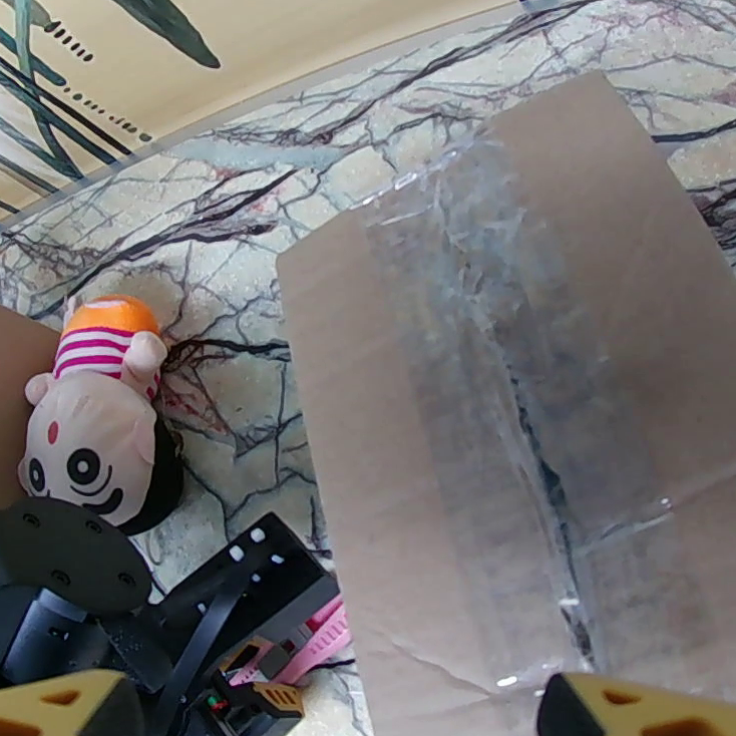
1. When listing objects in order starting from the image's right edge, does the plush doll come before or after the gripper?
after
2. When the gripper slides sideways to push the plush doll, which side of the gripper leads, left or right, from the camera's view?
left
